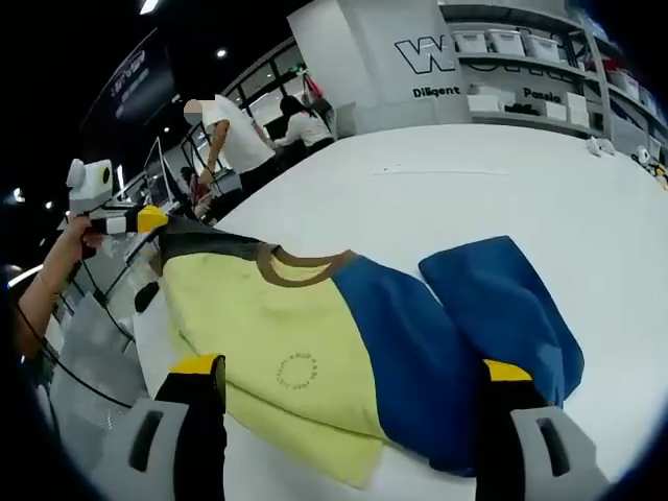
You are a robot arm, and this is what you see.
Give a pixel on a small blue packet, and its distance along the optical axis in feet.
Not found
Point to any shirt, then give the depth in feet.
313,334, 0.6 ft
